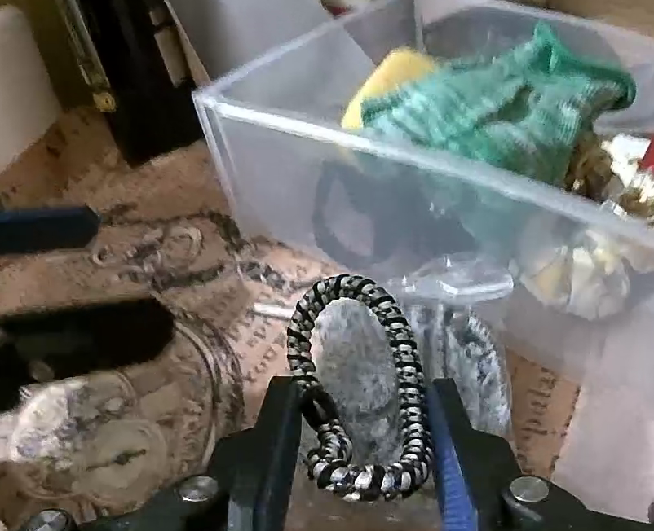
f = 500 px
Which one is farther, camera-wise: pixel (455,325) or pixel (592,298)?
Pixel (455,325)
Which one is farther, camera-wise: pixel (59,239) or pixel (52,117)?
Pixel (52,117)
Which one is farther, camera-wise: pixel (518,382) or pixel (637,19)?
Pixel (637,19)
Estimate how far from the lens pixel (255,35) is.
11.8 inches
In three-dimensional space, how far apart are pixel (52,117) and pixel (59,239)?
8.6 inches
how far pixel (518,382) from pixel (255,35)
10.2 inches
